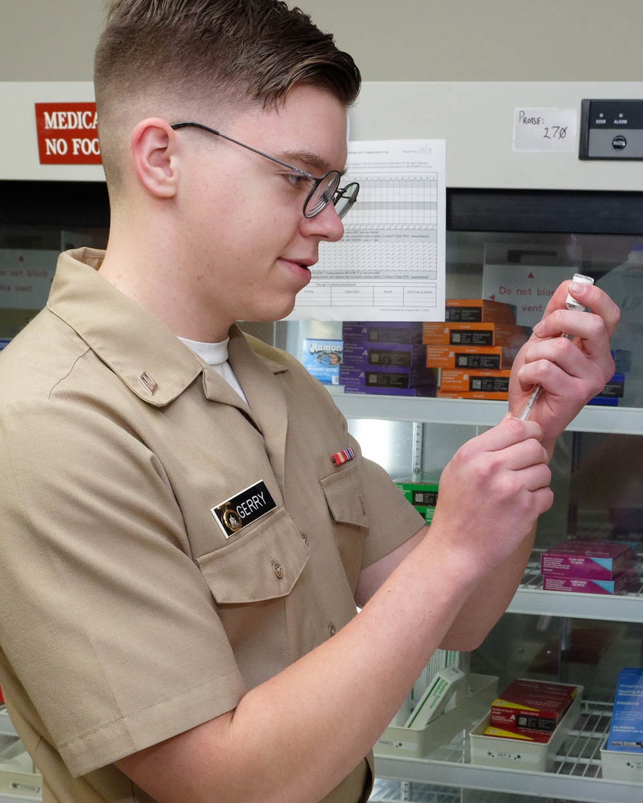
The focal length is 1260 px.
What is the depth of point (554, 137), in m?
1.348
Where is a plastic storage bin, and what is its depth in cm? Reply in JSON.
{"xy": [442, 723], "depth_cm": 159.8}
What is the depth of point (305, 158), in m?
1.103
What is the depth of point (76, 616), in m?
0.974
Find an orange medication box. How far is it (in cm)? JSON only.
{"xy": [472, 334], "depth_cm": 156.8}
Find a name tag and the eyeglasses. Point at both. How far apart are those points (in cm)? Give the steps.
Name tag: pixel (243, 508), depth ≈ 109.2 cm
Eyeglasses: pixel (319, 185), depth ≈ 112.4 cm
Offset across the image ≈ 29.2 cm
Depth offset = 112.4 − 109.2 = 3.2 cm
Total distance = √(offset across the image² + depth offset²) = √(29.2² + 3.2²) = 29.4 cm
